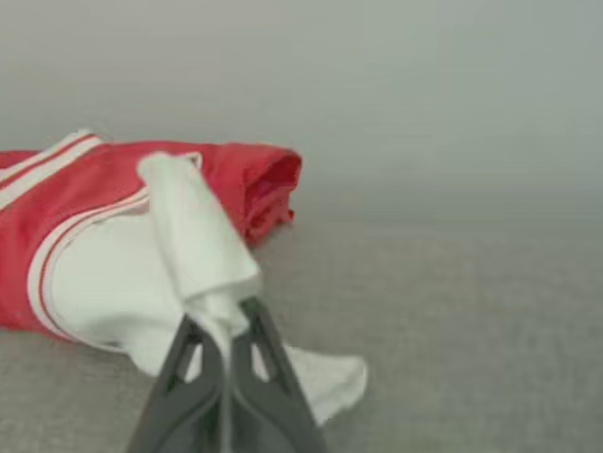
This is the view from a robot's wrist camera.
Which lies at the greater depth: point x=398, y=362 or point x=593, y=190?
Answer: Point x=593, y=190
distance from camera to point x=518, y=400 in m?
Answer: 0.193 meters
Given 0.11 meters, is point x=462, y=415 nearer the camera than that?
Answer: No
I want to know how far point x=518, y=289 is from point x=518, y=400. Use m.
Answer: 0.055 meters
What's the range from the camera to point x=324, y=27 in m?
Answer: 0.333 meters
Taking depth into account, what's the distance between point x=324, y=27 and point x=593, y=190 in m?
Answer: 0.217 meters
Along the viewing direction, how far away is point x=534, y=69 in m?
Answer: 0.345 meters
